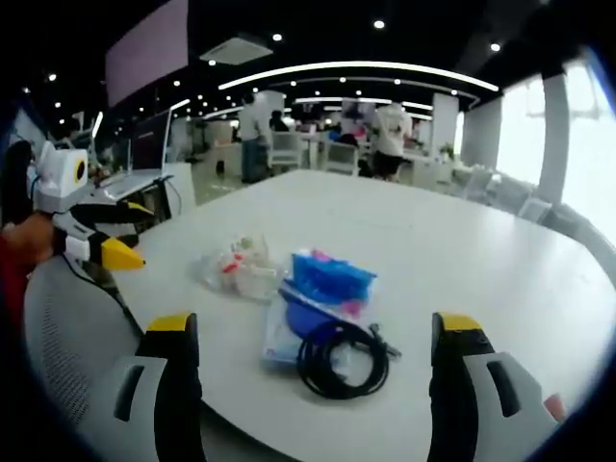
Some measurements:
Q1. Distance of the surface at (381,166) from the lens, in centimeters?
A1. roughly 255.8 cm

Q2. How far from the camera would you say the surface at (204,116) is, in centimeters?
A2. roughly 452.2 cm

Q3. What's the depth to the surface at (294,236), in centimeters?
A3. roughly 50.8 cm

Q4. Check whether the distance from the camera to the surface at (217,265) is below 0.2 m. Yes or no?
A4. no

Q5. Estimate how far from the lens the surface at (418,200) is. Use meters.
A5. roughly 0.819 m

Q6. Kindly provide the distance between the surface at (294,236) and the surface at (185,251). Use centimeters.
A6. roughly 27.5 cm

